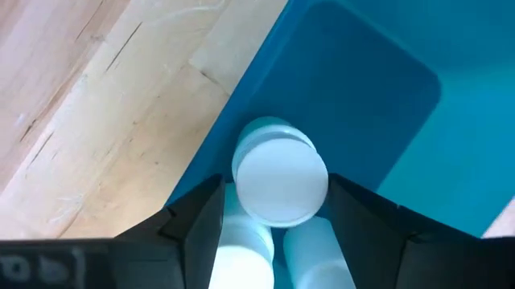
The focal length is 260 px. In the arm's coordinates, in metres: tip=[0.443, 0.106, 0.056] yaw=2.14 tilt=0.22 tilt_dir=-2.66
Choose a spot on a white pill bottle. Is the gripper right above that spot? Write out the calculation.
White pill bottle: at (280, 181)
Going straight down, the gripper lands at: (281, 186)
Gap right in the image ≈ -0.002 m
Gap up in the image ≈ 0.005 m
Image right, in the arm's axes = (cos(yaw), sin(yaw)) = (cos(2.14), sin(2.14)) = (-0.539, 0.842)
Image up, in the arm's axes = (-sin(yaw), cos(yaw)) = (-0.842, -0.539)
Move = gap right × image right + gap up × image up = -0.002 × (-0.539, 0.842) + 0.005 × (-0.842, -0.539) = (-0.003, -0.004) m
Target = tip + move = (0.443, 0.106) + (-0.003, -0.004) = (0.440, 0.102) m
Length of the move = √((-0.003)² + (-0.004)²) = 0.005 m
Lined up (within 0.02 m)? 0.005 < 0.02, so yes
